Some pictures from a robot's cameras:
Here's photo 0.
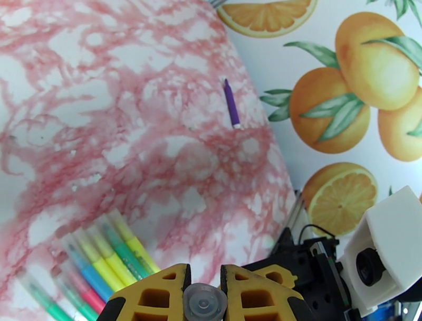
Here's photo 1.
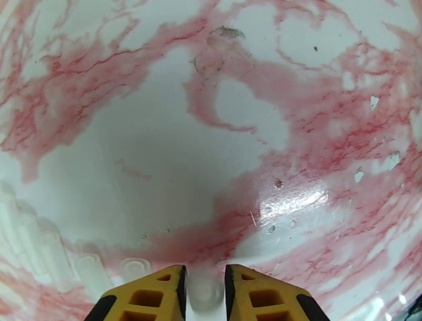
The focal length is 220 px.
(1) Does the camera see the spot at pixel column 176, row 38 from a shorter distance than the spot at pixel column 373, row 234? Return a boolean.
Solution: True
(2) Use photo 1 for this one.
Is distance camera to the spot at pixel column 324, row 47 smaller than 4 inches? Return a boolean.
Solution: True
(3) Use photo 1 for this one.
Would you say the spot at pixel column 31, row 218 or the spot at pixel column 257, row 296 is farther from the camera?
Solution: That would be the spot at pixel column 31, row 218.
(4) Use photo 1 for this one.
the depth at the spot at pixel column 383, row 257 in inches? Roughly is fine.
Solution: About 4 inches.
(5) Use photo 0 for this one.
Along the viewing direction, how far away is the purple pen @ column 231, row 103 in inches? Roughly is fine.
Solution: 18 inches.
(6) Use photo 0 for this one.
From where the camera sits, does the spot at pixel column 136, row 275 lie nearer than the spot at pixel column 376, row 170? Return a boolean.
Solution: True
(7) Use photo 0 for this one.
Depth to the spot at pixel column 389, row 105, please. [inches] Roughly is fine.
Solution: Roughly 18 inches.
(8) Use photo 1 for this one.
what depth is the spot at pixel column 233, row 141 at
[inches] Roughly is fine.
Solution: Somewhere near 3 inches.
